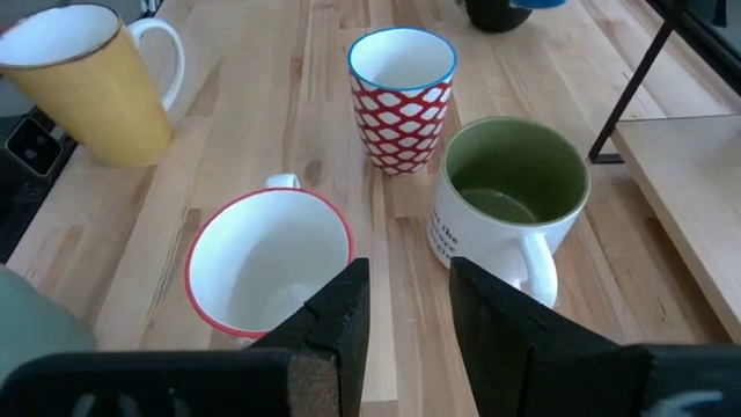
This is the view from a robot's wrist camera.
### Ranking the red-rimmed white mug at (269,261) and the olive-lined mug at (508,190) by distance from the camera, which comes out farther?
olive-lined mug

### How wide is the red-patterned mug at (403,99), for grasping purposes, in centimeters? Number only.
7.5

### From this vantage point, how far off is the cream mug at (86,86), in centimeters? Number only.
29.0

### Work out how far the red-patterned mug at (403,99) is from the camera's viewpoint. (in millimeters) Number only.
270

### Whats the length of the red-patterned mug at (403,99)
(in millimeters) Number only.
122

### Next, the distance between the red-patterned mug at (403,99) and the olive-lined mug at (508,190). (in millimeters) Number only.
124

